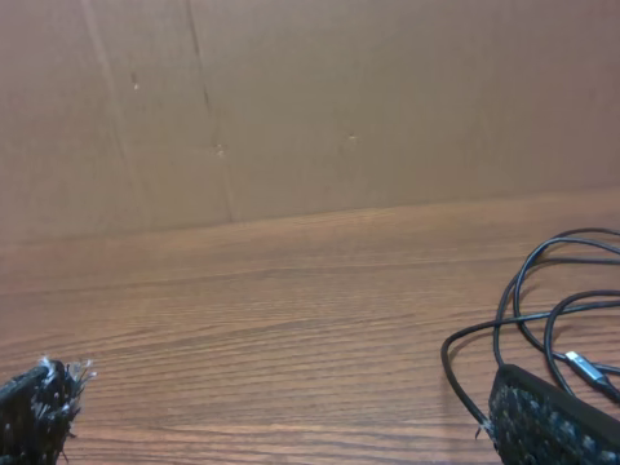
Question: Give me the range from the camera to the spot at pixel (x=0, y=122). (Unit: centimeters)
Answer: about 60.4 cm

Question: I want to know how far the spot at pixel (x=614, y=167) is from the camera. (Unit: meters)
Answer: about 0.597 m

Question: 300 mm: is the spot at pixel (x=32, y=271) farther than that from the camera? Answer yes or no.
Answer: yes

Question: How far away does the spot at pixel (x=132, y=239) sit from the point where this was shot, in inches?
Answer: about 25.4 in

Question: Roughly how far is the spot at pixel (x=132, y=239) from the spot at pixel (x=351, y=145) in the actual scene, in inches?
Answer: about 14.5 in

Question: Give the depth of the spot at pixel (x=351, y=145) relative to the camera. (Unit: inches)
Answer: about 23.6 in

